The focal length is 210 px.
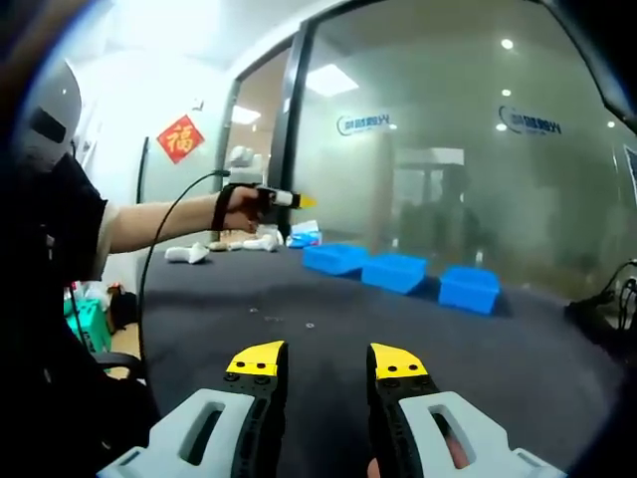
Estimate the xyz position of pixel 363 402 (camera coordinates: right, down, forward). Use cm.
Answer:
(2.9, 13.0, 13.7)

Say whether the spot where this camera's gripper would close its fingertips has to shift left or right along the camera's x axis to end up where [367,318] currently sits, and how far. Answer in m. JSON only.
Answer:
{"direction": "right", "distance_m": 0.047}

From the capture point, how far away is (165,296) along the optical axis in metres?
0.274

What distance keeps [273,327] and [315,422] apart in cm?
15.2

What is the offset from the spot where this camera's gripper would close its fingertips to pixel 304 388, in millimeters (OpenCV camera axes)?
(-33, 69, 24)

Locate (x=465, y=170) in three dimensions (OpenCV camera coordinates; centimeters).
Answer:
(41.5, -22.7, 51.5)

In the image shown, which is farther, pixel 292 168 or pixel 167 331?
pixel 292 168

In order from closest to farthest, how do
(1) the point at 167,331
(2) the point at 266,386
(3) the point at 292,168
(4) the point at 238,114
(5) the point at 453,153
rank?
(2) the point at 266,386 → (1) the point at 167,331 → (5) the point at 453,153 → (3) the point at 292,168 → (4) the point at 238,114

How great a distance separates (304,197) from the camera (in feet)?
1.267

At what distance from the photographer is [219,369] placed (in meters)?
0.155

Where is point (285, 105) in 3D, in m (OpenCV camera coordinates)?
(-0.235, -0.757, 0.937)

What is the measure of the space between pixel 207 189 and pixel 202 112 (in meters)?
0.727

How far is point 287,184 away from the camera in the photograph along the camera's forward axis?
101.1 centimetres

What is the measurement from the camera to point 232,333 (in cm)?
22.3

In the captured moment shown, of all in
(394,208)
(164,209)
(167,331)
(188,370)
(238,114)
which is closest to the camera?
(188,370)

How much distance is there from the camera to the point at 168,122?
1.133 m

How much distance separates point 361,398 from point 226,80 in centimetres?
233.7

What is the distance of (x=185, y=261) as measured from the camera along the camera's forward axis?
48.7cm

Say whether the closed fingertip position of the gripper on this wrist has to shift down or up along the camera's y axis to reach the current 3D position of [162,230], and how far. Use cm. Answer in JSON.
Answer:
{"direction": "up", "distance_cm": 8.1}

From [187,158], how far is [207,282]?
1.557 meters

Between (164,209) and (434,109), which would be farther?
(434,109)

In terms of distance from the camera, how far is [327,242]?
34.98 inches

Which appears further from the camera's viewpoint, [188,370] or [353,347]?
[353,347]

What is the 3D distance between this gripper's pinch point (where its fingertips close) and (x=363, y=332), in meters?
0.146

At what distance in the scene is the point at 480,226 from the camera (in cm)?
50.5

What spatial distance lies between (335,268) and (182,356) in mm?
391

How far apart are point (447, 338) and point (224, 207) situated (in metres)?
0.396
